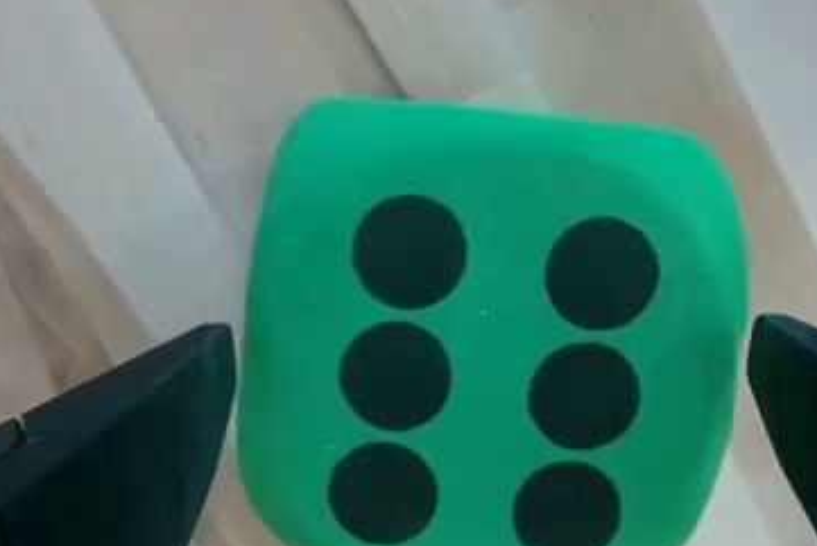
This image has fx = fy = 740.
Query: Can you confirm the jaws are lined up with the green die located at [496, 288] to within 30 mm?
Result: yep
